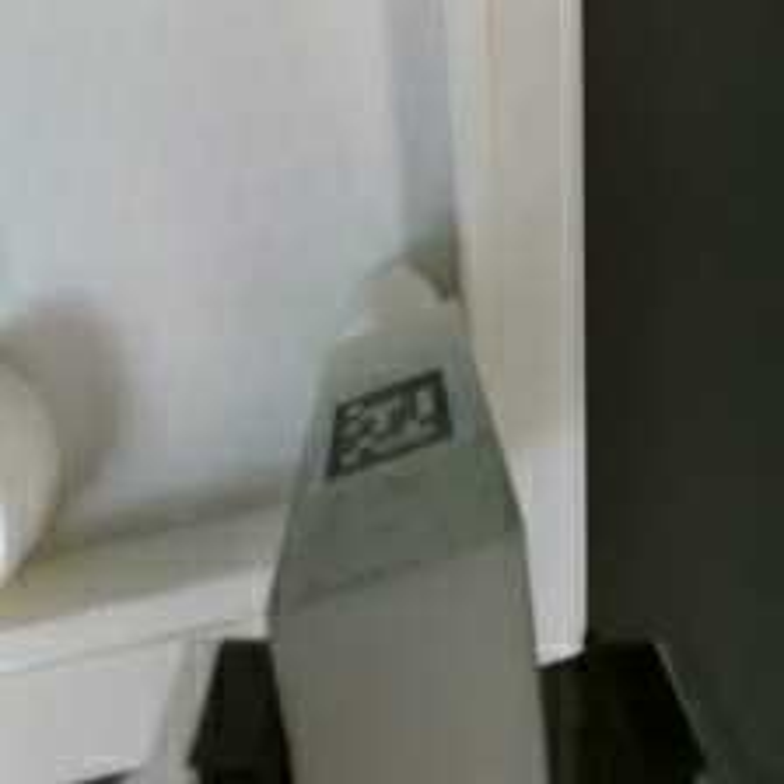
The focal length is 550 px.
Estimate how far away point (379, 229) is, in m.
0.156
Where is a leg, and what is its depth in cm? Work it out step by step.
Location: (404, 526)
Edges: (276, 564), (524, 540)
Size in the image = √((524 - 276)² + (564 - 540)²) = 249 px
Physical size ≈ 3.2 cm
Depth = focal length · physical size / size in the image = 550 · 3.2 / 249 = 7.1 cm
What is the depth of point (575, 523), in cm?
14.6
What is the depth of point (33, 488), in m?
0.148
